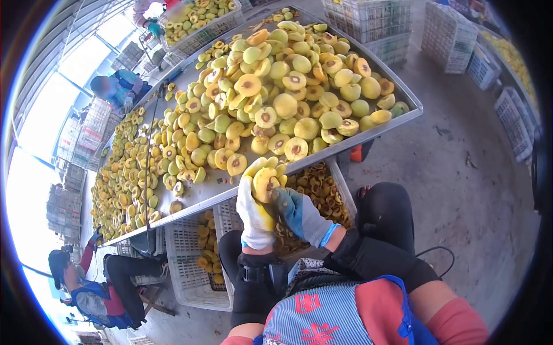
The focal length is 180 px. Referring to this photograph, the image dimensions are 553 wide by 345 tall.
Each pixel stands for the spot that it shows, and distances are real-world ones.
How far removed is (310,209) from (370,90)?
369 mm

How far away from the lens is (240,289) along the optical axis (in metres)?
0.290

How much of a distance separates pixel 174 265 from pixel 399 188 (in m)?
0.935

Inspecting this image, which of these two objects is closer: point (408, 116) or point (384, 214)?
point (384, 214)

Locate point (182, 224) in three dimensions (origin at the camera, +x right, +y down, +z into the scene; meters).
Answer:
(-0.508, 0.297, 0.834)

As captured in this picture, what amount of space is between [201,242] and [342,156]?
84.2 cm

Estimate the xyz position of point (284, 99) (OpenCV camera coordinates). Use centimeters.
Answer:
(2.4, -18.4, 44.2)

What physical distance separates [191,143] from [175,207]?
229 mm

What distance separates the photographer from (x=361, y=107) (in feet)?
1.385

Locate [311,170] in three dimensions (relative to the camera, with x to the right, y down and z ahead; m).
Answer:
(0.148, 0.004, 0.729)

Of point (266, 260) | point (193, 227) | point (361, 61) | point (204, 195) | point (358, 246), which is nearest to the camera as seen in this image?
point (358, 246)

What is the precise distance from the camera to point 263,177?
1.074 ft

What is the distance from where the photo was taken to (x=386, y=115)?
0.352 metres

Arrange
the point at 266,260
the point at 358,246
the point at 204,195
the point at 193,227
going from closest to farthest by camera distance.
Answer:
the point at 358,246 < the point at 266,260 < the point at 204,195 < the point at 193,227

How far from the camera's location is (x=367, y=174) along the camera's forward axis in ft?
2.505

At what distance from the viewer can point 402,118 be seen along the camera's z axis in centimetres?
34.9

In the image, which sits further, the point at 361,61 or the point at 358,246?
the point at 361,61

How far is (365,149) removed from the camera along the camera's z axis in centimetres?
72.4

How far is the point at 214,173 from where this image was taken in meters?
0.551

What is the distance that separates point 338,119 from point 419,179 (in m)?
0.620

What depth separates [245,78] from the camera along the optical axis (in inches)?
16.85

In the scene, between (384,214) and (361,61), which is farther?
(361,61)

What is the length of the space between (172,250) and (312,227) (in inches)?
29.77
